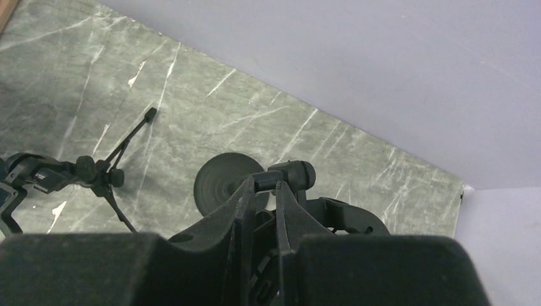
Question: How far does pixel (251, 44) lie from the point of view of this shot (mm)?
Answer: Pixel (251, 44) sits about 379 mm away.

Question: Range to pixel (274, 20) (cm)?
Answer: Somewhere near 32.2 cm.

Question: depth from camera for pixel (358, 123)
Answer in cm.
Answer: The camera is 47.5 cm from pixel (358, 123).

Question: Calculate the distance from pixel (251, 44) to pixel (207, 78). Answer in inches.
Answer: I get 3.7 in.

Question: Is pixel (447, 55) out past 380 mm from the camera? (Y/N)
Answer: N

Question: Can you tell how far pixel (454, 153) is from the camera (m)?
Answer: Estimated at 0.450 m.

